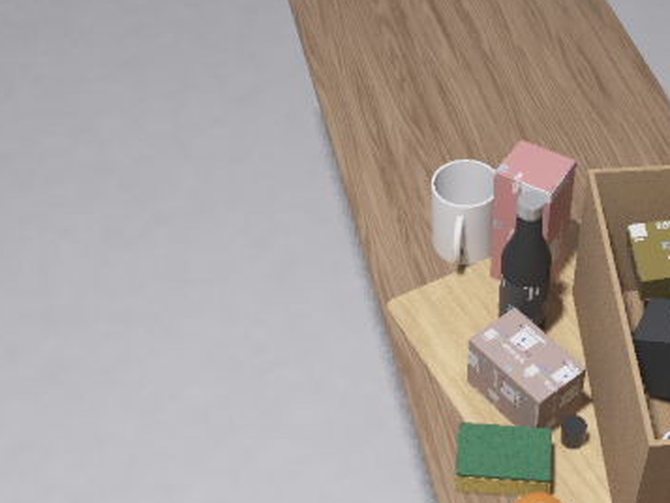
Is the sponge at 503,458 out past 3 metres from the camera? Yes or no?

No

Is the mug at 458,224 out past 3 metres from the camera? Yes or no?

No

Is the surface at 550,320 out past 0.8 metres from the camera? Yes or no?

Yes

